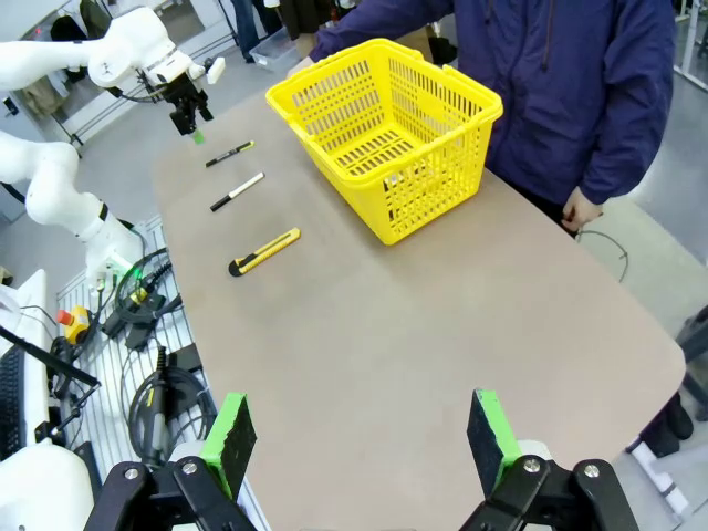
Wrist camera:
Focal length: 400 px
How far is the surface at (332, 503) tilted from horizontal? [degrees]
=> Around 0 degrees
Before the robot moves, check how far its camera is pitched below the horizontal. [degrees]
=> Around 53 degrees
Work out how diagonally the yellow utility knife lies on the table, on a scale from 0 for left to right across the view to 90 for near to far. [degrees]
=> Around 25 degrees
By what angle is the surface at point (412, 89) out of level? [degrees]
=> Around 82 degrees
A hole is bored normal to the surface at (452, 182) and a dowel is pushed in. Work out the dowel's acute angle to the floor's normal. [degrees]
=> Around 81 degrees
